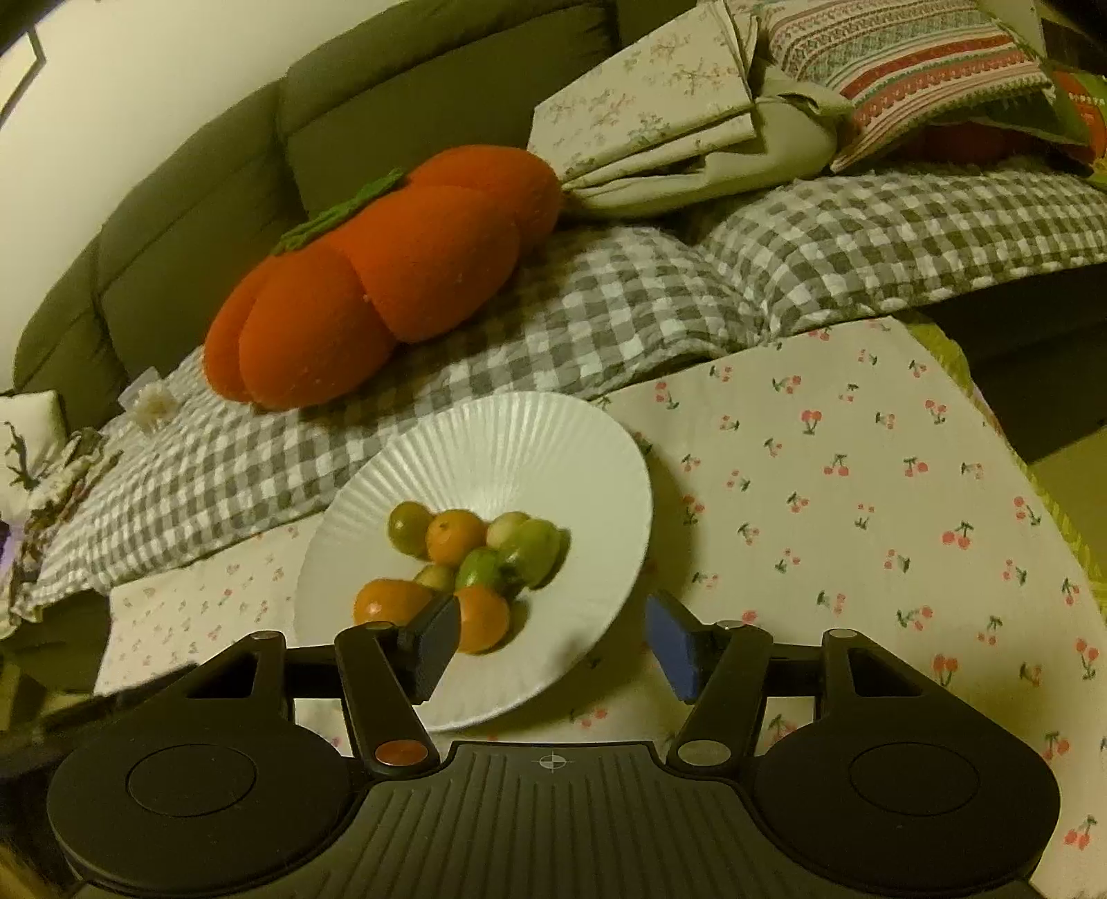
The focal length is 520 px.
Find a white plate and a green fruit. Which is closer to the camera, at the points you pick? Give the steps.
White plate: pixel (551, 457), depth ≈ 29.7 cm
Green fruit: pixel (528, 554), depth ≈ 24.7 cm
Compare the depths: 24.7 < 29.7
Closer: green fruit
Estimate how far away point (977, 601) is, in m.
0.168
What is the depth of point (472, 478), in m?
0.323
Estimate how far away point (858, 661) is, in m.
0.075
